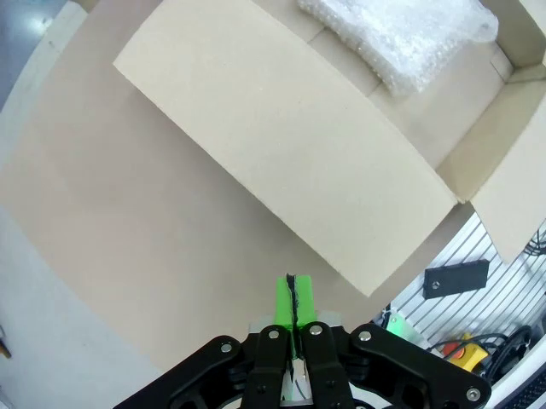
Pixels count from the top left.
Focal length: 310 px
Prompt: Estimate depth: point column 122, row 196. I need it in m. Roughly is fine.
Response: I'd say 0.39 m.

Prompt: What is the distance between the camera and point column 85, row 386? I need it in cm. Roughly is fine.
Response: About 157 cm from the camera.

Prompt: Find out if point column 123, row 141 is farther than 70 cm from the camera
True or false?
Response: False

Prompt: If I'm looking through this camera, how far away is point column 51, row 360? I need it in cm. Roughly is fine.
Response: It's 156 cm away.

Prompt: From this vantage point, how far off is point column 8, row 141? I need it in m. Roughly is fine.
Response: I'd estimate 1.30 m.

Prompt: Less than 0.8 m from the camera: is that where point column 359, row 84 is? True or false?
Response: True

